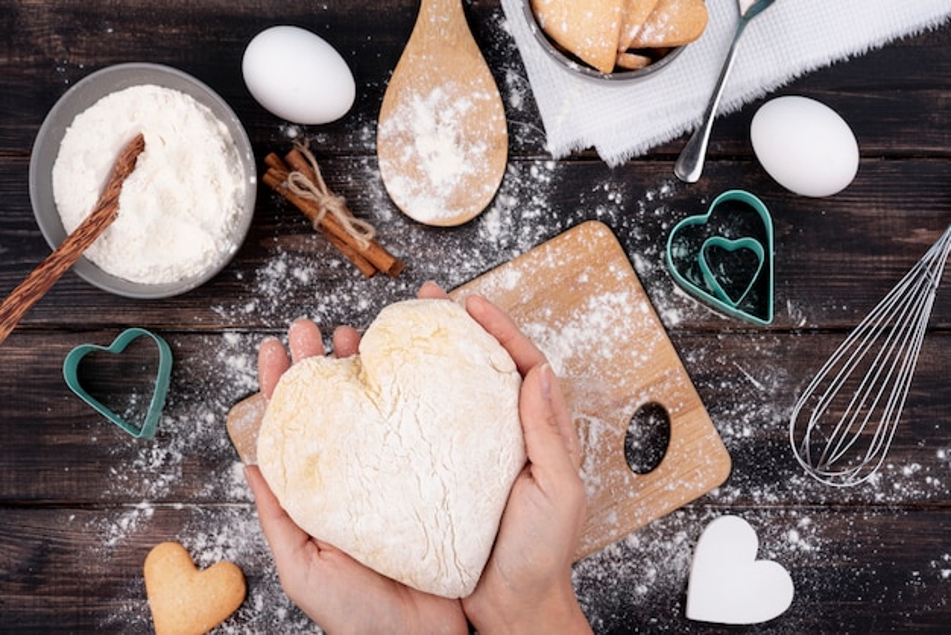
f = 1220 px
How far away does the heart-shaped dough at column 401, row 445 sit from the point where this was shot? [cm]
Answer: I'd say 52.4 cm.
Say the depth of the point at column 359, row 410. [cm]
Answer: The camera is 52.5 cm from the point at column 359, row 410.
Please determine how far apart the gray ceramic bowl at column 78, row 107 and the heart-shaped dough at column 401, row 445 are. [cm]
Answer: My estimate is 22.6 cm.
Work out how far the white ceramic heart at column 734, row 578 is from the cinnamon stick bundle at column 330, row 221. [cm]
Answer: approx 27.0 cm
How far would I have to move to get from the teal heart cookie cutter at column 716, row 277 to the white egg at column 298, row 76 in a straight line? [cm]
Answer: Looks like 22.7 cm.
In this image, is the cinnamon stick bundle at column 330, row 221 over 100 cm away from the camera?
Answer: no
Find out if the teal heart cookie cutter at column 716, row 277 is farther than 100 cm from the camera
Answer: no
